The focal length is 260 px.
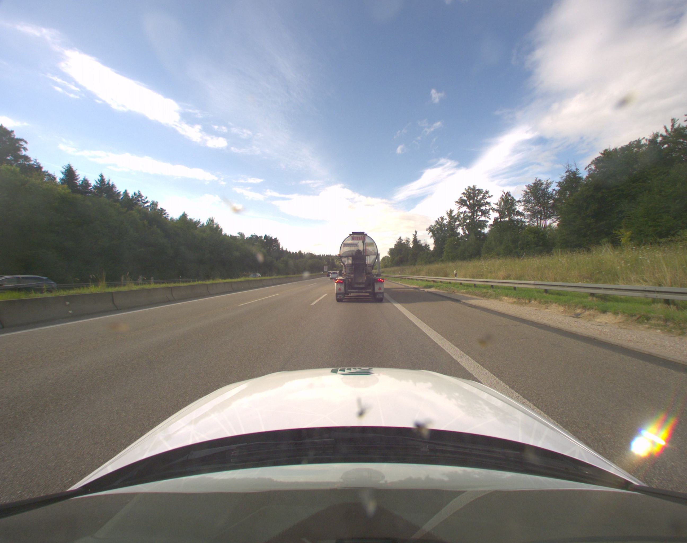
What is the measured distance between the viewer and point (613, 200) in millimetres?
37887

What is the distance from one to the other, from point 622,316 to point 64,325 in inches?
636

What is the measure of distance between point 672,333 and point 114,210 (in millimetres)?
53716

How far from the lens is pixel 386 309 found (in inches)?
403

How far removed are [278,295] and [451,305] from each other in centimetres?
1091

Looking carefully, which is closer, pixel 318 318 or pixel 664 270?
pixel 318 318

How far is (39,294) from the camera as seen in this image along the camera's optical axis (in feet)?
32.2

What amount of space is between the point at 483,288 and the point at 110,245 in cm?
4293

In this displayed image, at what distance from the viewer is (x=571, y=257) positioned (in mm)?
13877

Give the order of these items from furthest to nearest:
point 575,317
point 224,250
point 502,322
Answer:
point 224,250 > point 575,317 > point 502,322

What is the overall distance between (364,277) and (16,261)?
1374 inches

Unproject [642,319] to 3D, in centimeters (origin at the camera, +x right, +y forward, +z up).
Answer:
(742, 648, -123)

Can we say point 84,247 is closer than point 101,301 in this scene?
No

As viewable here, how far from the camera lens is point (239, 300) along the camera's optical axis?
566 inches

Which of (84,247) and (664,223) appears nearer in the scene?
(664,223)

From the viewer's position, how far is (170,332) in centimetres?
677

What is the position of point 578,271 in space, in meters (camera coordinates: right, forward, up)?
(11.52, 12.84, -0.08)

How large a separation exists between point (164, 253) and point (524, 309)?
47.2 metres

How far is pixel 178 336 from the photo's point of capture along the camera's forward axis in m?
6.22

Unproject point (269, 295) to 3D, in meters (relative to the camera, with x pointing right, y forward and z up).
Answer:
(-5.32, 17.34, -1.68)

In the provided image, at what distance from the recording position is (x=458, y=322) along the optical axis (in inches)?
292

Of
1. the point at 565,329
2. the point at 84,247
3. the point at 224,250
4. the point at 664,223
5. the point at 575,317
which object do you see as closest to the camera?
the point at 565,329

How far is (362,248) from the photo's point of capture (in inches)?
523
